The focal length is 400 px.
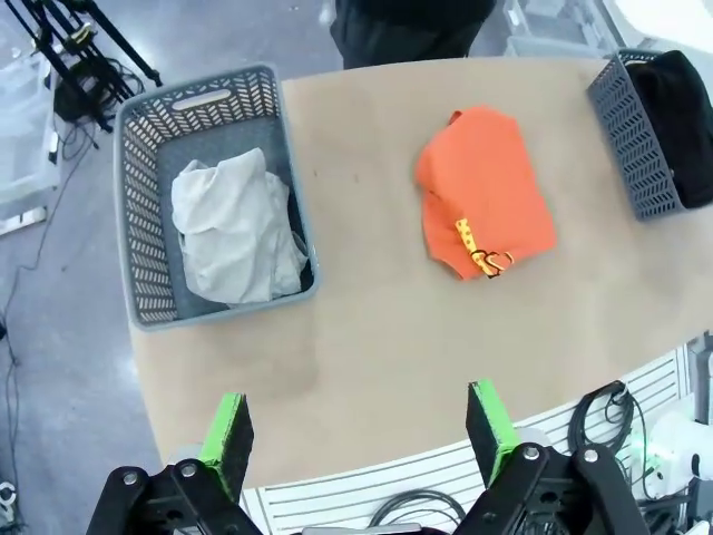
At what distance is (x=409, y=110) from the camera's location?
0.596 m

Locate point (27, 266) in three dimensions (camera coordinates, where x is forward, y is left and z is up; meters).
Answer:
(1.357, 1.450, 0.005)

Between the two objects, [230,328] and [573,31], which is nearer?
[230,328]

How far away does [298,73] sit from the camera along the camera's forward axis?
5.061 feet

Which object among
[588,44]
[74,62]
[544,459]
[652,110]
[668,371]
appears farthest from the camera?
[588,44]

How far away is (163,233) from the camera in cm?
54.1

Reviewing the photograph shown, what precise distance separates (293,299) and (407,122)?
34.4 centimetres

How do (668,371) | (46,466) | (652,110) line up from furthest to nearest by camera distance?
(46,466)
(668,371)
(652,110)

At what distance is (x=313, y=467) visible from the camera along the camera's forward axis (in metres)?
0.519

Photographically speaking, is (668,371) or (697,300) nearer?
(697,300)

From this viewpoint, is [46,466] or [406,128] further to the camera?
[46,466]

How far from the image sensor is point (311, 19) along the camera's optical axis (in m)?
1.588

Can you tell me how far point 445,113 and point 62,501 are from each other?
6.648ft

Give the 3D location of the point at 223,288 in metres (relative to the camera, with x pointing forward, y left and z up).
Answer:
(0.478, 0.162, -0.025)

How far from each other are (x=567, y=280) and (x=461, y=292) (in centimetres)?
18.4

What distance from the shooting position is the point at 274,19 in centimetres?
158.0

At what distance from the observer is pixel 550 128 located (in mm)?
610

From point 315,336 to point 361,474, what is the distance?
304 millimetres

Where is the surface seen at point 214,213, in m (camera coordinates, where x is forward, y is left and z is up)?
(0.421, 0.154, 0.060)

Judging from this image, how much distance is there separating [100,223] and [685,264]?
1.877m

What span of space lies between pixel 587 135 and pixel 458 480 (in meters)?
0.679

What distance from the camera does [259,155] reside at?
0.476 meters

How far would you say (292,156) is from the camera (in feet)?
1.461
